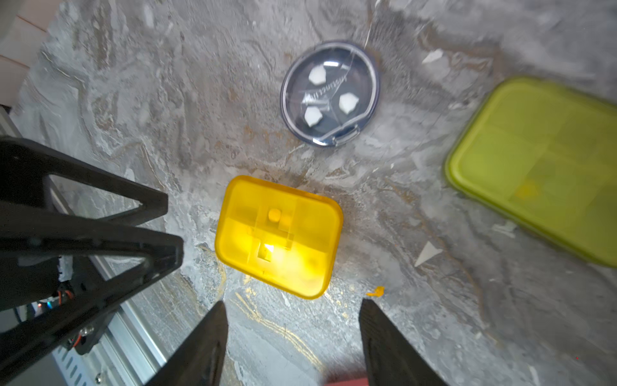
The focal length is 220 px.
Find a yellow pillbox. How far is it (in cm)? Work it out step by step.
Position in the image: (279, 235)
Edge pixels: (218, 222), (336, 253)
Span in pixels = sqrt((336 - 218)**2 + (253 - 222)**2) = 122 px
True span ~ 9.4 cm
Distance = focal length * true span / span in pixels = 220 * 9.4 / 122 = 17.0 cm
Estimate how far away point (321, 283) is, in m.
0.148
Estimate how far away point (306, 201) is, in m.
0.157
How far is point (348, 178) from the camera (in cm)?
17.0
